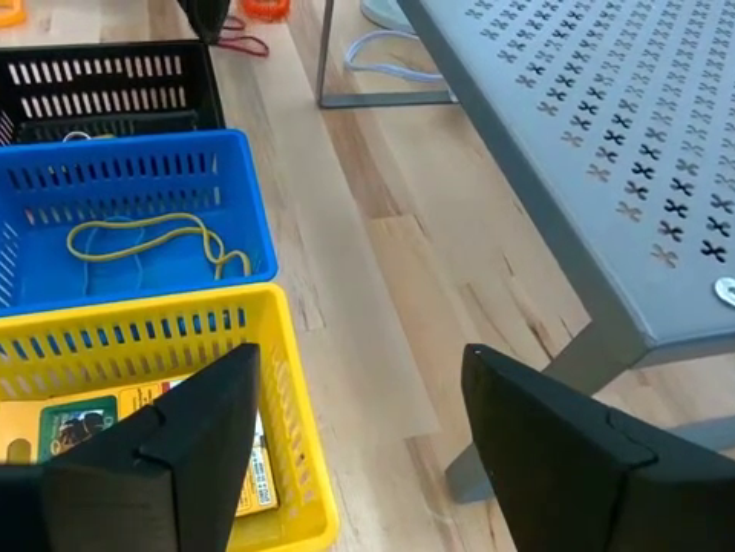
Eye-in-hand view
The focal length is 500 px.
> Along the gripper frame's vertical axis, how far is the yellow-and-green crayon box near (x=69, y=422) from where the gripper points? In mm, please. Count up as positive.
-86
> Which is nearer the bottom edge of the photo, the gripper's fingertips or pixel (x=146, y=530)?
pixel (x=146, y=530)
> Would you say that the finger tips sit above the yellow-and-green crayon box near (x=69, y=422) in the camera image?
yes
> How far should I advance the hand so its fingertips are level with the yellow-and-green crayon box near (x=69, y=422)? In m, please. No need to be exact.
0.09
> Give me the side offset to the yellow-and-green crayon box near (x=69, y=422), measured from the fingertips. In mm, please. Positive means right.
-123
